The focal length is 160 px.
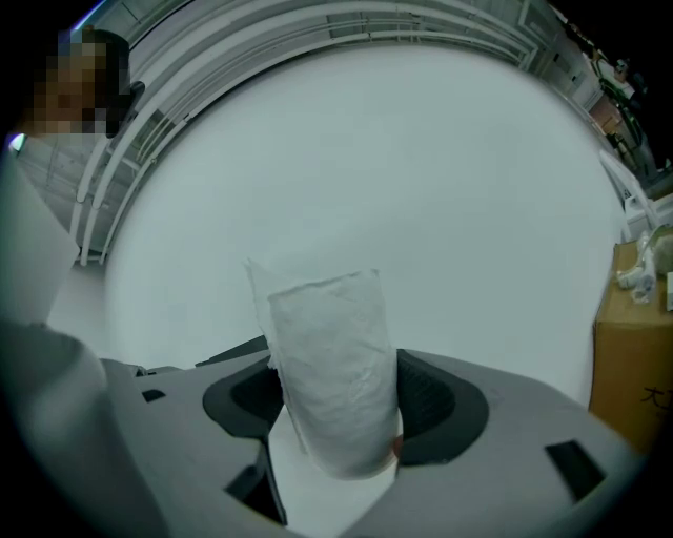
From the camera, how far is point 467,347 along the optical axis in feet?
0.731

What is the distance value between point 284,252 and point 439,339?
0.329 meters

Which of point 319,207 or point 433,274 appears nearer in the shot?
point 433,274

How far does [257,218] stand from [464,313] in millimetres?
468

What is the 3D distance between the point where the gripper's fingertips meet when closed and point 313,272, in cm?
19.3

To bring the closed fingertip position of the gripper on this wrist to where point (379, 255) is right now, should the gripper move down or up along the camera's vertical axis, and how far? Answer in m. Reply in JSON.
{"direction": "up", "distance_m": 0.077}

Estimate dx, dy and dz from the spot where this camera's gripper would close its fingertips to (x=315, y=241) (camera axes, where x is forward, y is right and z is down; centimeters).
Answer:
(19.3, -3.8, -10.7)

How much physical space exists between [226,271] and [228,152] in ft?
1.477

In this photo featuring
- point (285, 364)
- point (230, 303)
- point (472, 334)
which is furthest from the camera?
point (230, 303)

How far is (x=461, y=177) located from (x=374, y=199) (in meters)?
0.215

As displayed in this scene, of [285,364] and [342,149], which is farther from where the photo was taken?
[342,149]

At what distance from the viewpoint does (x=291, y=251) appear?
0.304m

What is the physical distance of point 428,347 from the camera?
0.237 meters

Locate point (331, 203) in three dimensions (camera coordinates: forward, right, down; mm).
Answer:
(309, -15, -135)

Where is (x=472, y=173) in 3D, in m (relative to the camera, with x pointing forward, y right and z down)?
(0.271, 0.310, -0.223)

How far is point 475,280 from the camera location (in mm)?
240

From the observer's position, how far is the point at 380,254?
0.277m

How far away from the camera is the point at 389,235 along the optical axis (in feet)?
0.916

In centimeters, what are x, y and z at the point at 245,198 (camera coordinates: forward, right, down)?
(35.4, -24.1, -18.4)

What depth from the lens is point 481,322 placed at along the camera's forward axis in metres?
0.226

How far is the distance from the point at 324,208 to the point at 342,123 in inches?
11.51

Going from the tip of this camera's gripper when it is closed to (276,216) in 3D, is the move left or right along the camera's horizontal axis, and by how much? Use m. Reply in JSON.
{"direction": "left", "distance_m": 0.132}

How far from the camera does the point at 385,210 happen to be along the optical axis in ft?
0.947

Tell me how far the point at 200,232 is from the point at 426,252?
1.882 ft

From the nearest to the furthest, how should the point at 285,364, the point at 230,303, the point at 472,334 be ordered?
the point at 285,364 < the point at 472,334 < the point at 230,303

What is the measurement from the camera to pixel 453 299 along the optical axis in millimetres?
242

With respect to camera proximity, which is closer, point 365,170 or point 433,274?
point 433,274
